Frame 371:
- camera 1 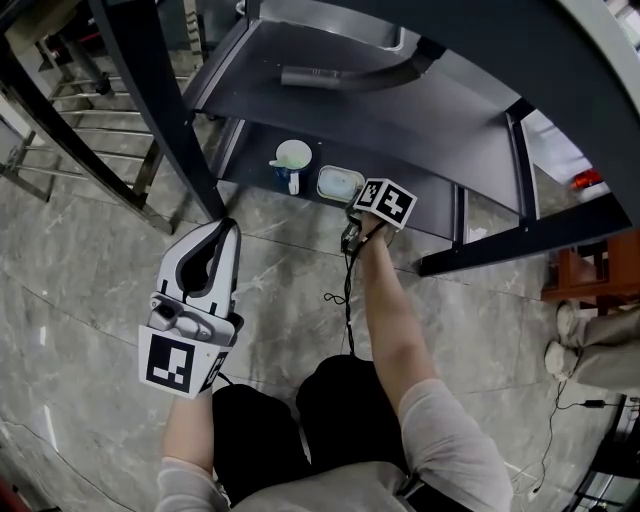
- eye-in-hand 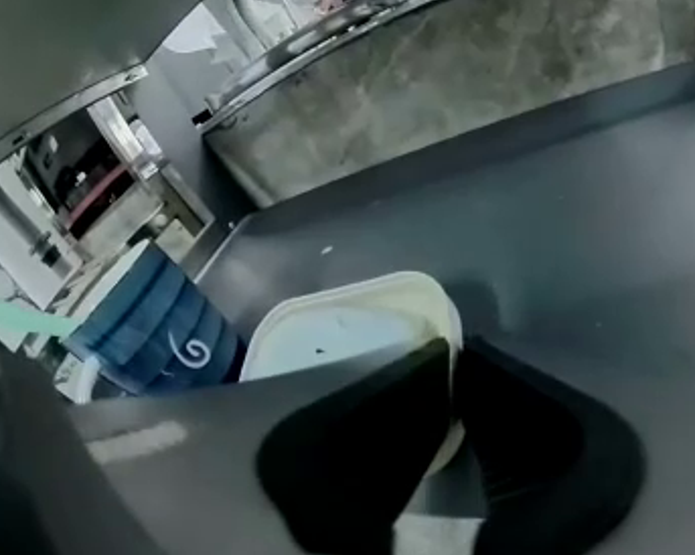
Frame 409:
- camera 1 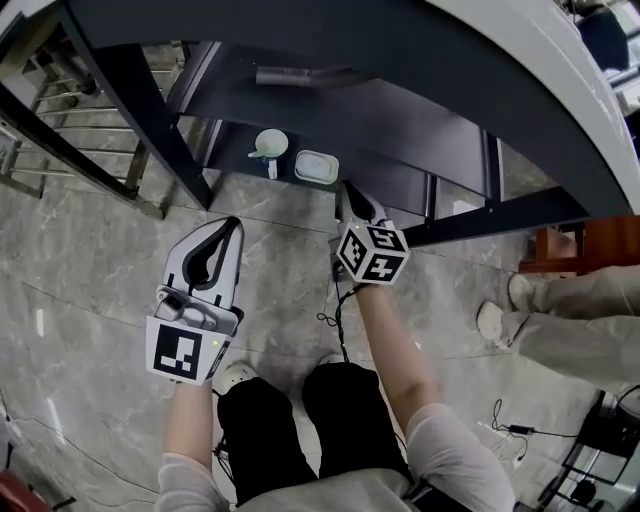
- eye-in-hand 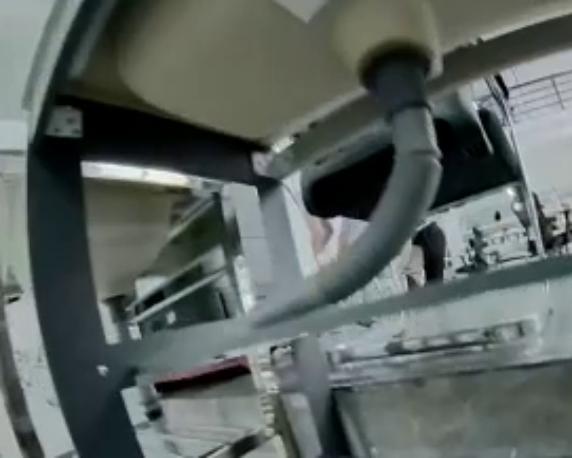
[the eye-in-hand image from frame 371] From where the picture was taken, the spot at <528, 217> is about 0.15 m away.
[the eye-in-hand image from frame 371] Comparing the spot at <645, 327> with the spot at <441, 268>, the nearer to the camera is the spot at <645, 327>.
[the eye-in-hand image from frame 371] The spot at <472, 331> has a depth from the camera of 0.14 m.
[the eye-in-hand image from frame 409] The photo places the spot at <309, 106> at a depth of 0.36 m.
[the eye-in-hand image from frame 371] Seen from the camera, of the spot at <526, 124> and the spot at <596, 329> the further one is the spot at <526, 124>.
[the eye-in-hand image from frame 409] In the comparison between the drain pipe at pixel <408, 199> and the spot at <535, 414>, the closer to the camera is the drain pipe at pixel <408, 199>.
